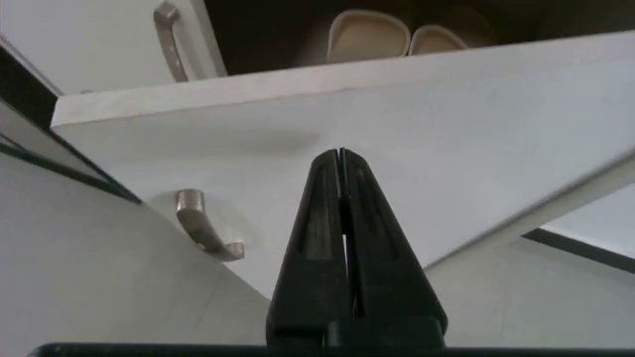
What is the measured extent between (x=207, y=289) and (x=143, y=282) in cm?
19.0

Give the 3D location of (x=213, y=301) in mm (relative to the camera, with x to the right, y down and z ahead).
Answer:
(-281, 343, 885)

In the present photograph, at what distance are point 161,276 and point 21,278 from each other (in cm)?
41.4

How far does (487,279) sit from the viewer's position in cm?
89.1

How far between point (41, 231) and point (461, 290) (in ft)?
4.15

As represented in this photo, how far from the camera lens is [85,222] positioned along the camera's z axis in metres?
1.00

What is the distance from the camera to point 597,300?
85.7 centimetres

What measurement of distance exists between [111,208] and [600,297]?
56.49 inches

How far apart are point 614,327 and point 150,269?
1256 millimetres

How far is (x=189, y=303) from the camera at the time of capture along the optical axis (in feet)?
2.90

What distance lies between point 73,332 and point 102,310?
8.4cm

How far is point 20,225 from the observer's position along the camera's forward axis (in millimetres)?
1008

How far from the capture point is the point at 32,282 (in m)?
0.93

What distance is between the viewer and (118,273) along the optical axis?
36.56 inches

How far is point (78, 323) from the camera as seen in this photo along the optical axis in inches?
34.28

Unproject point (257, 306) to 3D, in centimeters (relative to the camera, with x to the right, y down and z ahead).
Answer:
(-15.9, 35.1, 87.2)

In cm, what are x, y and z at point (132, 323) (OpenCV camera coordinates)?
(-49.6, 39.7, 86.6)

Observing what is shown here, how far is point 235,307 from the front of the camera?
87.5cm
